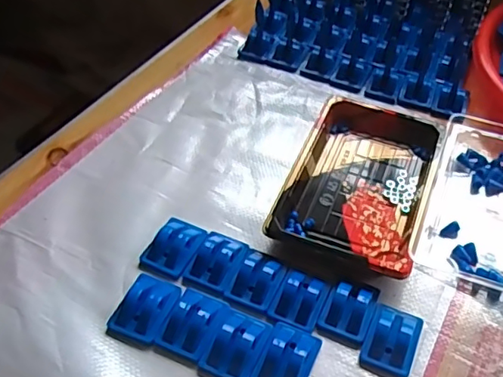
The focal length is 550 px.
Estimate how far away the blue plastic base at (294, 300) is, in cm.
38.5
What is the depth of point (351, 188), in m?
0.443
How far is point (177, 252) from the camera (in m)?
0.402
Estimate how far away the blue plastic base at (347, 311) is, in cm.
38.3
